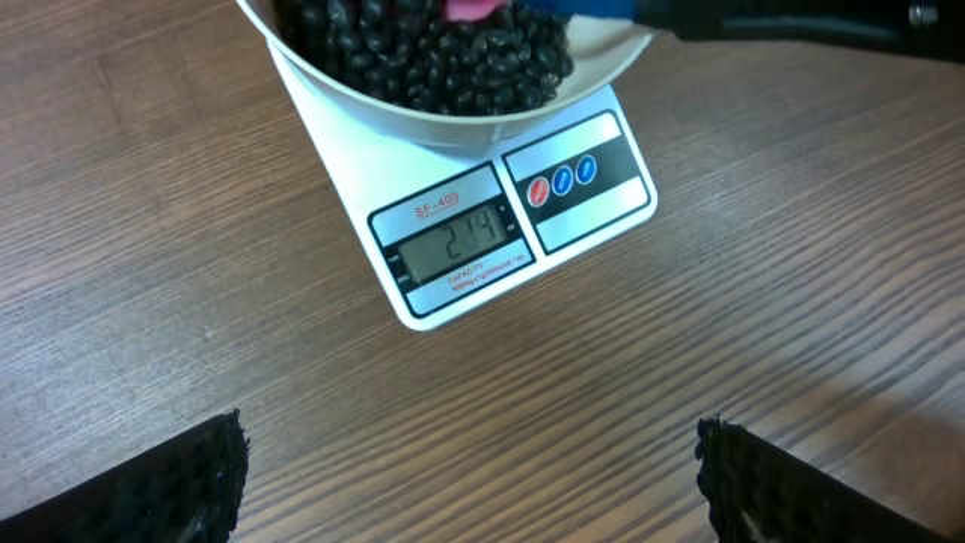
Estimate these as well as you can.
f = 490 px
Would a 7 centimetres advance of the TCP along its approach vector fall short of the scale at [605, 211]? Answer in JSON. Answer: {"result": true}
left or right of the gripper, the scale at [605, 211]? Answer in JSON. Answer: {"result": "right"}
